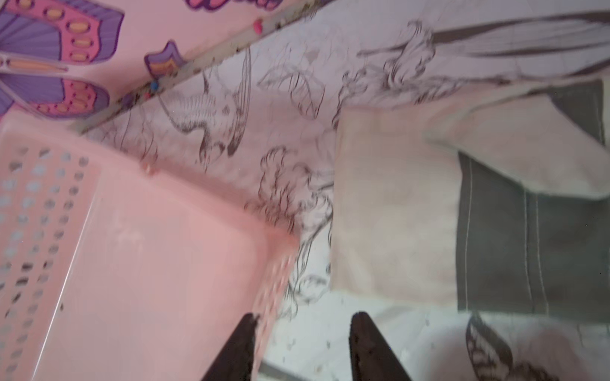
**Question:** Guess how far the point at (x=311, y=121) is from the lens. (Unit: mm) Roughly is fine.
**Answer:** 213 mm

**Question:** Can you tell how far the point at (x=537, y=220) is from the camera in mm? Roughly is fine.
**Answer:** 155 mm

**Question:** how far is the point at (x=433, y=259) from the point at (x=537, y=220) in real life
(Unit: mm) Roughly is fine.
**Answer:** 64 mm

